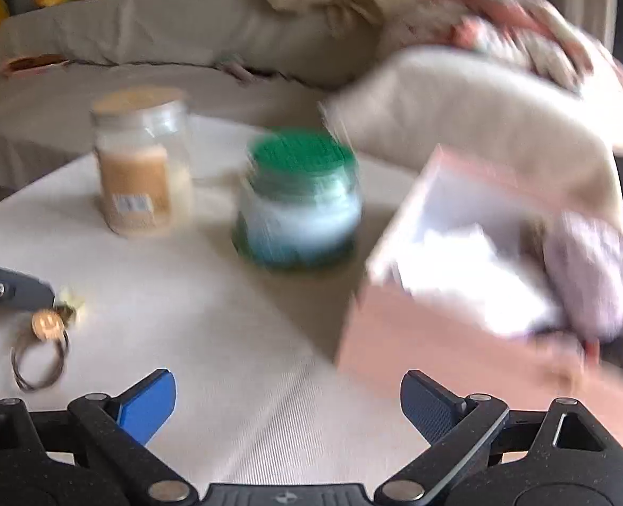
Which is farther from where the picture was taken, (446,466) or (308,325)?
(308,325)

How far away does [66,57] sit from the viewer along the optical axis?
4.138 ft

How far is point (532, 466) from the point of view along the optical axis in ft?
0.188

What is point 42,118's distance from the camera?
0.744 m

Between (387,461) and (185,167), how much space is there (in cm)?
23.7

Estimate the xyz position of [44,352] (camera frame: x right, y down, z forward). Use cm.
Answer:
(-15.7, 5.7, 19.0)

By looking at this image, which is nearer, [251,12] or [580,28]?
[580,28]

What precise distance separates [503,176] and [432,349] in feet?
0.642

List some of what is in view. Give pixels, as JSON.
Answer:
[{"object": "box", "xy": [494, 326]}]

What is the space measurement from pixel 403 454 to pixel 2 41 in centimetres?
234.6

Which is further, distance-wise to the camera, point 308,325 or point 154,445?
point 308,325

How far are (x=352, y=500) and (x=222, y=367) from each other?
16.3 centimetres

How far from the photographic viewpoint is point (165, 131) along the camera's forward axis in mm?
243

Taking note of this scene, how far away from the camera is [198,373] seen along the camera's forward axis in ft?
0.649

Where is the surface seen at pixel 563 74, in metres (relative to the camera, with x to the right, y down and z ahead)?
(0.337, -0.242, 0.411)

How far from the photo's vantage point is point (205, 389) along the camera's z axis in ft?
0.626

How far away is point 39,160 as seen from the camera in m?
0.680

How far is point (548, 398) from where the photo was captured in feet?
0.502
